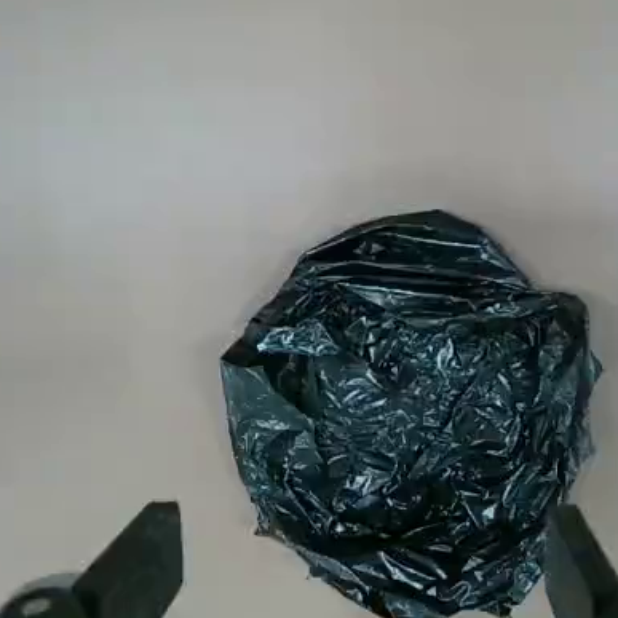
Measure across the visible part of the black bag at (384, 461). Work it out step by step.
Actual size ≈ 32.9 cm
Edges: (308, 564), (523, 276)
Size in pixels = √((523 − 308)² + (564 − 276)²) = 359 px
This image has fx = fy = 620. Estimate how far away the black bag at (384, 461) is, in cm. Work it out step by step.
Distance from the camera = focal length × actual size / size in pixels = 620 × 32.9 / 359 = 56.8 cm
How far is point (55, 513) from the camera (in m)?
0.616
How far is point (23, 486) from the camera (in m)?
0.611
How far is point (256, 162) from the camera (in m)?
0.546
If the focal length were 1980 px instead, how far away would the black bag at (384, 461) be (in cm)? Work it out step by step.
Distance from the camera = focal length × actual size / size in pixels = 1980 × 32.9 / 359 = 181.5 cm
